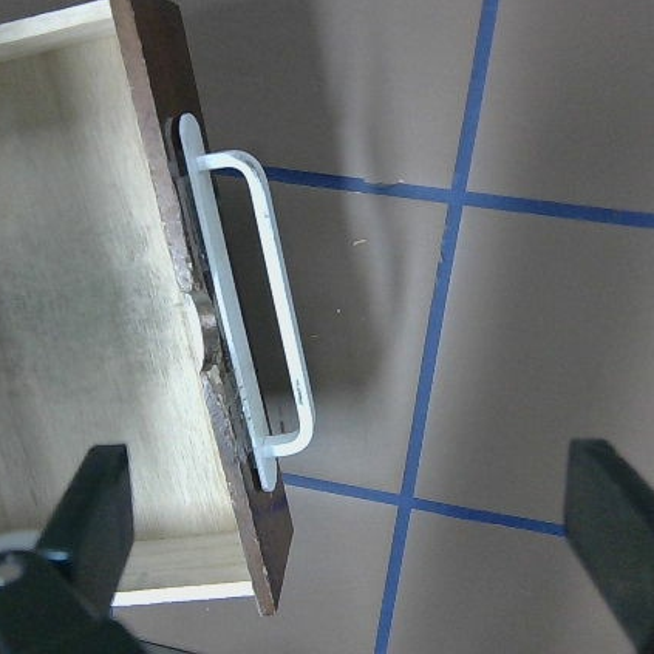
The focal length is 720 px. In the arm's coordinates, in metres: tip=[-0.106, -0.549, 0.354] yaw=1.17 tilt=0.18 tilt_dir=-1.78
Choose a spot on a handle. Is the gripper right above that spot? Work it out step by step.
Handle: at (271, 446)
Spot straight below the gripper: (413, 217)
Gap right in the picture ≈ -0.064 m
Gap up in the picture ≈ -0.095 m
Picture right, in the arm's axes = (cos(yaw), sin(yaw)) = (cos(1.17), sin(1.17)) = (0.390, 0.921)
Picture up, in the arm's axes = (-sin(yaw), cos(yaw)) = (-0.921, 0.390)
Move = gap right × picture right + gap up × picture up = -0.064 × (0.390, 0.921) + (-0.095) × (-0.921, 0.390) = (0.063, -0.096) m
Target = tip + move = (-0.106, -0.549) + (0.063, -0.096) = (-0.043, -0.645) m
Length of the move = √(0.063² + (-0.096)²) = 0.115 m
Lined up (within 0.02 m)? 0.115 ≥ 0.02, so no
